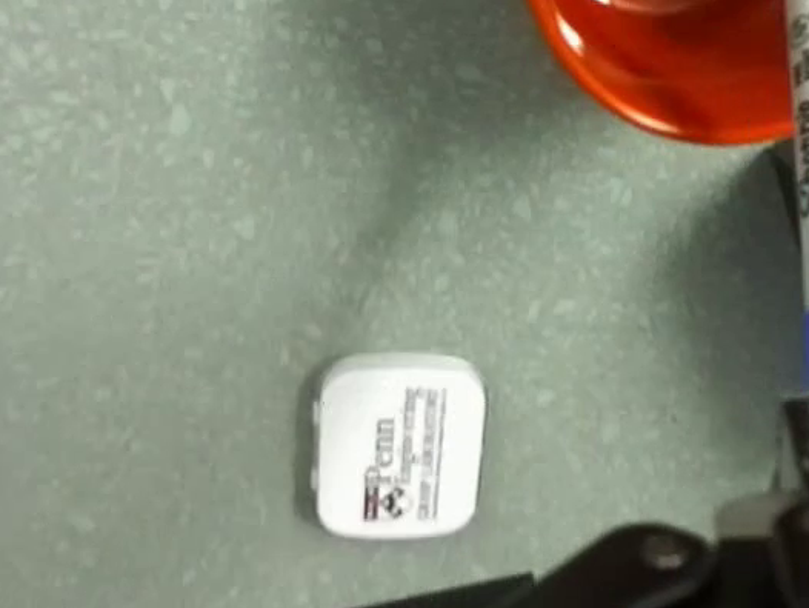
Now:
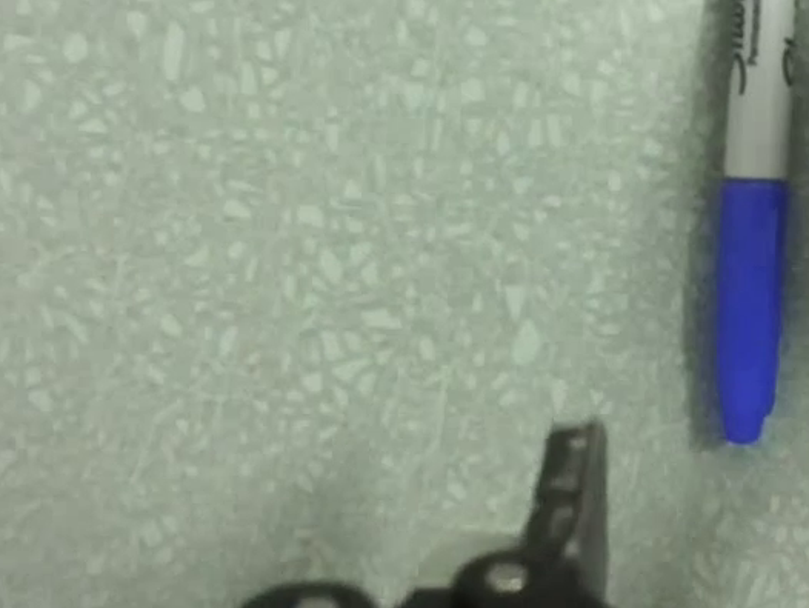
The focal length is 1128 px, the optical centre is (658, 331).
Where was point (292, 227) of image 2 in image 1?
out of view
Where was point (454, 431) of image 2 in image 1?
[129, 181]
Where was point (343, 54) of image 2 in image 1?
out of view
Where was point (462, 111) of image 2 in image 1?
out of view
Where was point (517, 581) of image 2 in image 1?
on the gripper
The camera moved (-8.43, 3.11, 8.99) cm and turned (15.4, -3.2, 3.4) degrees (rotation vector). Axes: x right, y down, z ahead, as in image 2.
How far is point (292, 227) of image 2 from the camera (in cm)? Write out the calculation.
Same point in image 1: out of view, so can't triangulate
Estimated depth ≈ 20.6 cm
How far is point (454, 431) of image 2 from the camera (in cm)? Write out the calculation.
Same point in image 1: (129, 181)
Lens distortion: small
With the camera's turn undone = (129, 181) rotated by (-15.4, 3.2, -3.4) degrees = (203, 515)
Disparity in x = 203 - 454 = -251 px
Pixels from centre = 203 - 658 = -455 px
Depth = (focal length · move right - pixels from centre · move ahead) / disparity = (1128 · (-8.43) - (-455) · 8.99) / (-251) = (-9509.04 - (-4090.45)) / (-251) = -5418.59 / (-251) = 21.6 cm
